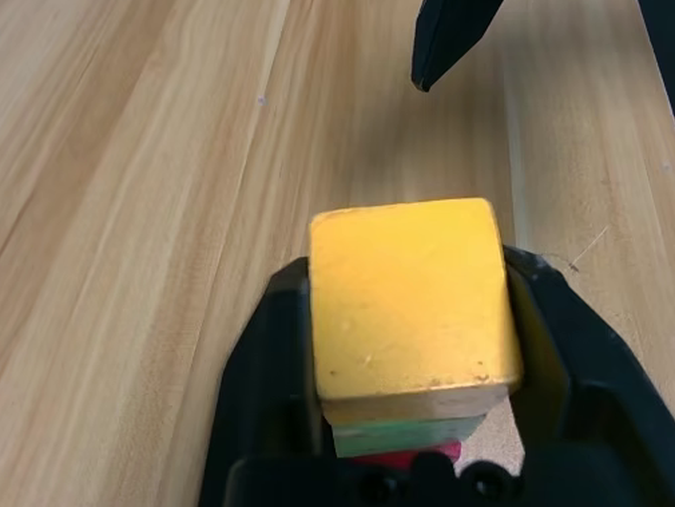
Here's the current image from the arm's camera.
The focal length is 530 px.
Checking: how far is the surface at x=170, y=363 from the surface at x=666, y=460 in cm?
18.9 centimetres
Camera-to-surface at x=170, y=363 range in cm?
22.0 centimetres
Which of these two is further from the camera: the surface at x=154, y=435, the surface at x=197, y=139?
the surface at x=197, y=139
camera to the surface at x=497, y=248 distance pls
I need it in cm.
11.0 centimetres
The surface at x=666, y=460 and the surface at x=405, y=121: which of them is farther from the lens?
the surface at x=405, y=121
